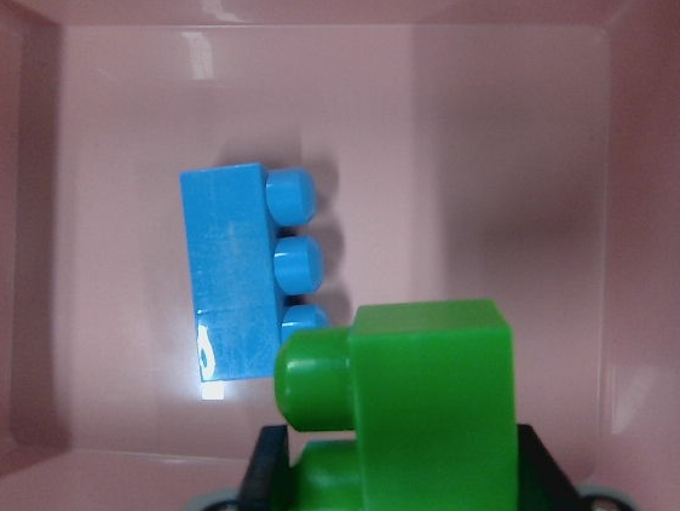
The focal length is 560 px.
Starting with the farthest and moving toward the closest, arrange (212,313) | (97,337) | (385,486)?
(97,337) → (212,313) → (385,486)

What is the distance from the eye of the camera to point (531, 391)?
0.274m

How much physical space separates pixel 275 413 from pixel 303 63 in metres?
0.177

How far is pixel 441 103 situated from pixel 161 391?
203mm

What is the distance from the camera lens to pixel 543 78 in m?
0.272

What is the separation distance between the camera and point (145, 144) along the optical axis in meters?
0.292

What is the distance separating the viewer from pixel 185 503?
0.250 metres

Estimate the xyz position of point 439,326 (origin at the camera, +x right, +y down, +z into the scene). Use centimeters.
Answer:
(2.4, 1.7, 13.4)

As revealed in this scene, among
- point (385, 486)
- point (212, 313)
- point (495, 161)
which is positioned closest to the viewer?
point (385, 486)

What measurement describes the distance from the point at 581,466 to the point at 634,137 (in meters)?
0.158

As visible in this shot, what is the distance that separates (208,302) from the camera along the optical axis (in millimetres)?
253

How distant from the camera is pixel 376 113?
11.03 inches

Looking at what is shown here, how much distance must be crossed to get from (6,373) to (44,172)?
0.107m

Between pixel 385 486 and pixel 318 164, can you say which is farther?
pixel 318 164

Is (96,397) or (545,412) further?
(96,397)

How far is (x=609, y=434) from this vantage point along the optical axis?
0.264 metres

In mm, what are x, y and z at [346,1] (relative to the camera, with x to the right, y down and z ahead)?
(3, -117, 258)

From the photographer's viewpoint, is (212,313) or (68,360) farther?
(68,360)

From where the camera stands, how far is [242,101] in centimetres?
28.7

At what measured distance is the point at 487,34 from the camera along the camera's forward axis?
0.900 ft

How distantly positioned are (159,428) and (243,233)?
0.118 meters

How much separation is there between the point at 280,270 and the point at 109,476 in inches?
5.13

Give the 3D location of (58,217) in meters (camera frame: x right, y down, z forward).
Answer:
(-0.147, -0.020, 0.297)
